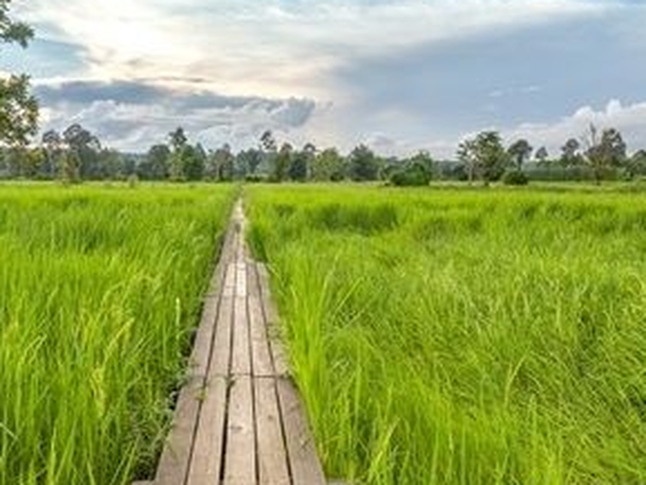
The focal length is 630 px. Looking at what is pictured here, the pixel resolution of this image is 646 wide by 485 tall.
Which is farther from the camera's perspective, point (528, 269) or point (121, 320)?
point (528, 269)

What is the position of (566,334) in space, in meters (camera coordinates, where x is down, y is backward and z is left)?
(0.59, -4.38, -1.56)

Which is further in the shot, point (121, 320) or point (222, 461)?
point (121, 320)

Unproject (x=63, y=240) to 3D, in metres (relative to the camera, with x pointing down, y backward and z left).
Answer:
(-0.02, -6.03, 2.62)

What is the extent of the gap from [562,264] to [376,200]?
10355 millimetres

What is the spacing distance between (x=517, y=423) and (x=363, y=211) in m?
11.9

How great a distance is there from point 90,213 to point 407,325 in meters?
5.24

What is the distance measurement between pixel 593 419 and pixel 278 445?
1611 mm

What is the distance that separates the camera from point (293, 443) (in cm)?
284

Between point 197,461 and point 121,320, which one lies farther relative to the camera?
point 121,320

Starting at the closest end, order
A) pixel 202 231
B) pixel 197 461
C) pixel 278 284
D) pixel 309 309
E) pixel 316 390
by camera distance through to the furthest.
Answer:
pixel 197 461, pixel 316 390, pixel 309 309, pixel 278 284, pixel 202 231

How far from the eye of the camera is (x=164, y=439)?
2.71 metres

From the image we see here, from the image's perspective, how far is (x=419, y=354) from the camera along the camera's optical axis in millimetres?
4220

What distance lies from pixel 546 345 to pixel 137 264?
2.85 meters

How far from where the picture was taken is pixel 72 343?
2.80 m

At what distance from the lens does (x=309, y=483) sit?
2.47m

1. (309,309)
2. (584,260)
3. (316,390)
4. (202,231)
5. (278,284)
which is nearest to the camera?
(316,390)

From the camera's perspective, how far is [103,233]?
6.60 m

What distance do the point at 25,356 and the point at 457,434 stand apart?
1811 mm

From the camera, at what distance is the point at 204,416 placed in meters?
3.06

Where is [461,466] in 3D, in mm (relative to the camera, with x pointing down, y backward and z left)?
(846, -2502, -508)

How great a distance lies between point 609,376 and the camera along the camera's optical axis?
386cm

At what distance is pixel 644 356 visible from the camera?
3.90m
